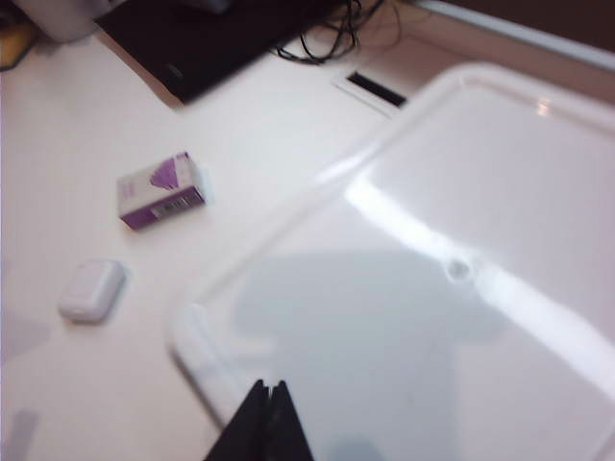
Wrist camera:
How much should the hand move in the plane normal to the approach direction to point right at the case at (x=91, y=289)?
left 178 mm, down 150 mm
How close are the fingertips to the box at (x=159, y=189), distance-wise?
350 mm
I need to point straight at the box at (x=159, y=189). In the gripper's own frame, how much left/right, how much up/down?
left 141 mm, down 101 mm
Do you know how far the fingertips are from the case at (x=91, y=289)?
318 mm
